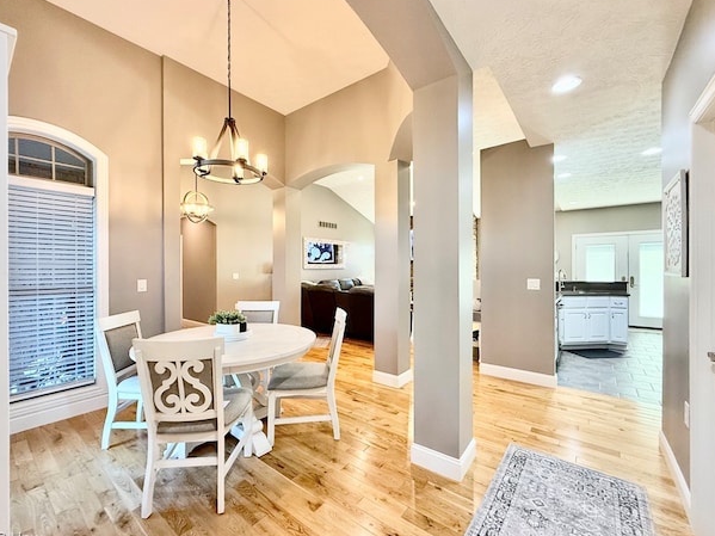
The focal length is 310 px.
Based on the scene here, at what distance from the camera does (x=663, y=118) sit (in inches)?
88.7

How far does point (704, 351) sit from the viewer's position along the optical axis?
1.52 meters

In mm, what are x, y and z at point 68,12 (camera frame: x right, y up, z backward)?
(-2553, 2256, -2716)

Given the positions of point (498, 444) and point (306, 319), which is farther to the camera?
point (306, 319)

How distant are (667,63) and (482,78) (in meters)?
1.11

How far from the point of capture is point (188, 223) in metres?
7.12

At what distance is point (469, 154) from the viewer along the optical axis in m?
2.03

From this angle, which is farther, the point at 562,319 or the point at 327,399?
the point at 562,319

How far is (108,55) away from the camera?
2.94 m

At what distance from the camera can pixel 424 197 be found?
6.60ft

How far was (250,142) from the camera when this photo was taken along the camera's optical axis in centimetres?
404

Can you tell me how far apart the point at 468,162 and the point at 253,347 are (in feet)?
6.00

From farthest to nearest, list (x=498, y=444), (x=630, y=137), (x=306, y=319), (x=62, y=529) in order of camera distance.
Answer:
(x=306, y=319), (x=630, y=137), (x=498, y=444), (x=62, y=529)

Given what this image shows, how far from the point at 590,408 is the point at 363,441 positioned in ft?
7.04

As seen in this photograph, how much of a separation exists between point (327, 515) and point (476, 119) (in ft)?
11.2

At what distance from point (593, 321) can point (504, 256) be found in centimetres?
254

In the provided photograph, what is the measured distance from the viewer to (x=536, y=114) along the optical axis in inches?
110

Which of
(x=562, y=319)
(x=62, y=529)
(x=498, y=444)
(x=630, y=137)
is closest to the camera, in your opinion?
(x=62, y=529)

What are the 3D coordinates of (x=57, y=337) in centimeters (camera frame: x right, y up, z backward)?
(-264, -61, -270)

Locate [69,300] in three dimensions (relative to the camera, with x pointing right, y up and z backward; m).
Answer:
(-2.58, -0.29, -2.76)

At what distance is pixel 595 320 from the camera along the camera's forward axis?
4.99 m

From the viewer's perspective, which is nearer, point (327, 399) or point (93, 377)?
point (327, 399)

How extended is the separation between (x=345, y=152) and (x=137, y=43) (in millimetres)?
2338
